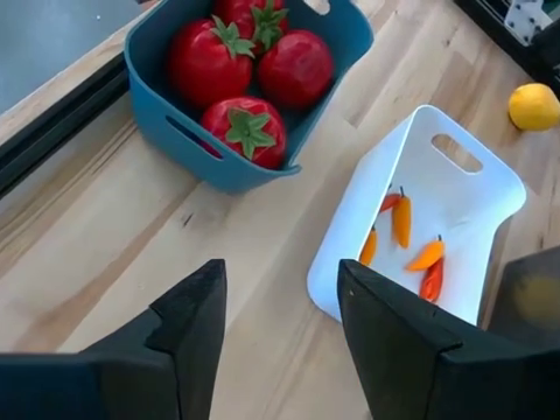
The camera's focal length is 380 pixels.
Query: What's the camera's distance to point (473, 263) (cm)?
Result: 36.2cm
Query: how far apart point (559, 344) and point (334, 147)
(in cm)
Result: 25.5cm
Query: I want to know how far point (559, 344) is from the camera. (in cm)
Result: 32.3cm
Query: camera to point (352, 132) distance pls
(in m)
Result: 0.407m
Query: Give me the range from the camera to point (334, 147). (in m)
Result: 0.389m
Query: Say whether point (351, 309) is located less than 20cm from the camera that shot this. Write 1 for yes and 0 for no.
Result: 1
